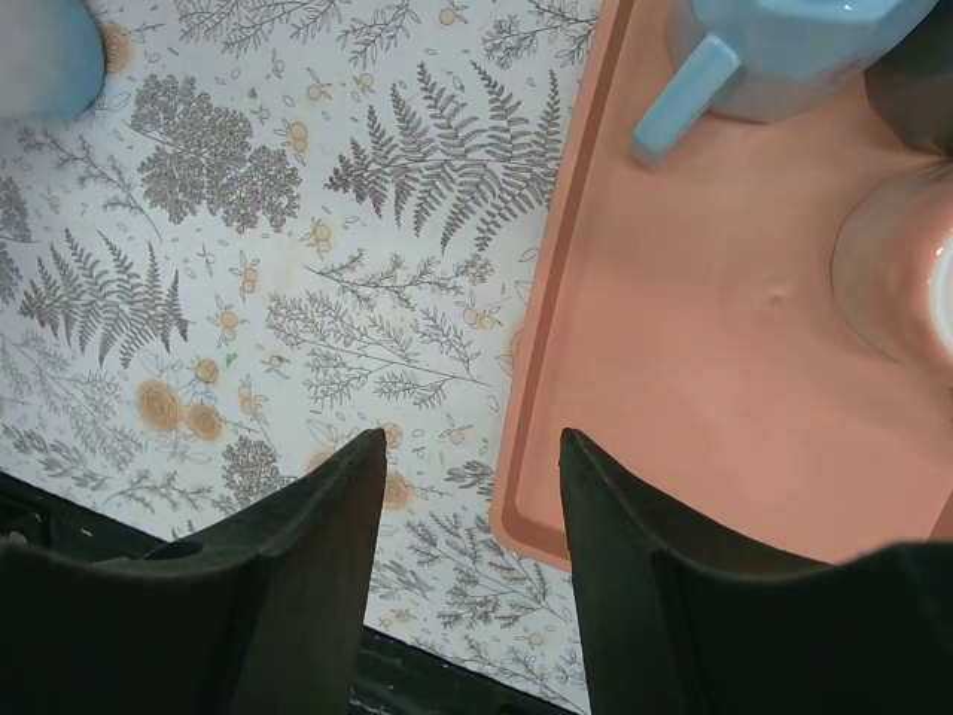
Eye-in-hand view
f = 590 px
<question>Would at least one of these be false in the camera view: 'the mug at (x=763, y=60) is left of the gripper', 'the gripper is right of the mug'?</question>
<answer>yes</answer>
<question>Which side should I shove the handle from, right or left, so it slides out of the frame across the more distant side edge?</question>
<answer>right</answer>
